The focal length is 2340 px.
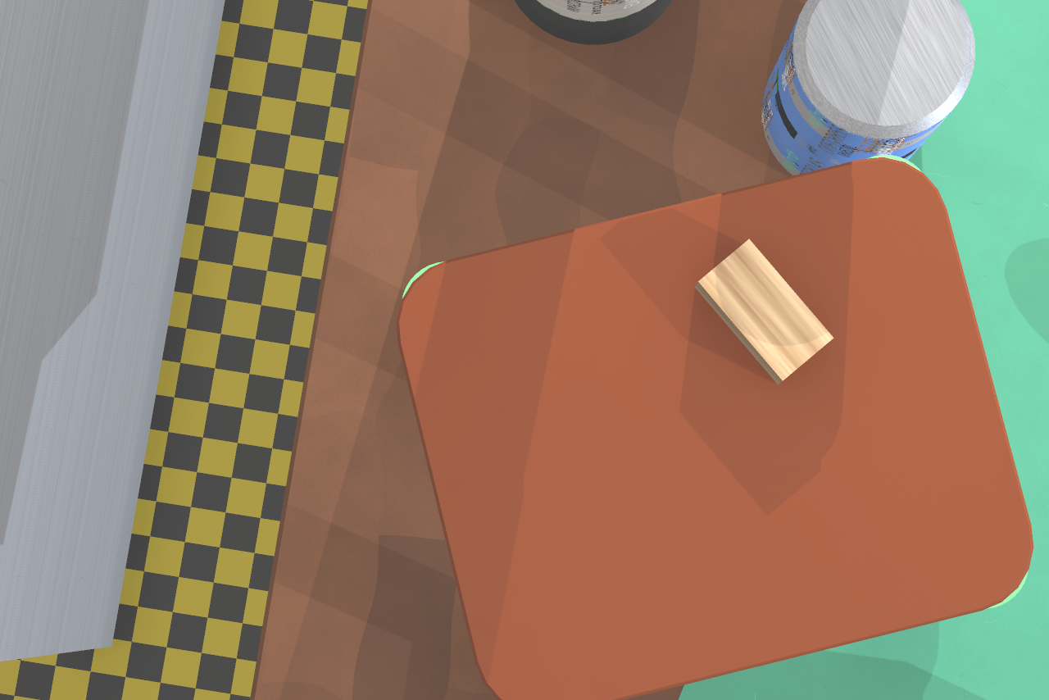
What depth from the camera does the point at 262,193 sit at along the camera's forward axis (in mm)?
1768

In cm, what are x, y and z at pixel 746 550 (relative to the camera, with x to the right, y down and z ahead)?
(7.0, 6.3, 73.9)

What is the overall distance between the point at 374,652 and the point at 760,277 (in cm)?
28.7

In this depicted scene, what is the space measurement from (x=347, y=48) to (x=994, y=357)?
3.012 feet

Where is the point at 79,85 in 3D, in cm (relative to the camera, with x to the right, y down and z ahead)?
(-25.4, -15.1, 133.4)

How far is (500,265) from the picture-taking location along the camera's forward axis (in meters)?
0.75

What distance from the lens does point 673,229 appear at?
75.0 centimetres

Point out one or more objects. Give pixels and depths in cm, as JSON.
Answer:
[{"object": "block", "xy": [763, 311], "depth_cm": 73.3}]

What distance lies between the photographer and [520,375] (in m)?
0.74

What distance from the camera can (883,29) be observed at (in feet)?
2.77

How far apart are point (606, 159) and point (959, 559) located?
0.938 ft

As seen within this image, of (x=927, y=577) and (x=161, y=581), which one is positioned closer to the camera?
(x=927, y=577)

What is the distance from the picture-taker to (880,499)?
29.18 inches

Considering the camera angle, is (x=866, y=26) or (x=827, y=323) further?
(x=866, y=26)

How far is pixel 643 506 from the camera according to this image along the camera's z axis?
741 millimetres

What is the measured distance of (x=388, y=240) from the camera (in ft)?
3.15

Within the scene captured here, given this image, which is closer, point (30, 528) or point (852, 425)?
point (852, 425)

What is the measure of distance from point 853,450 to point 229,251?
42.41 inches
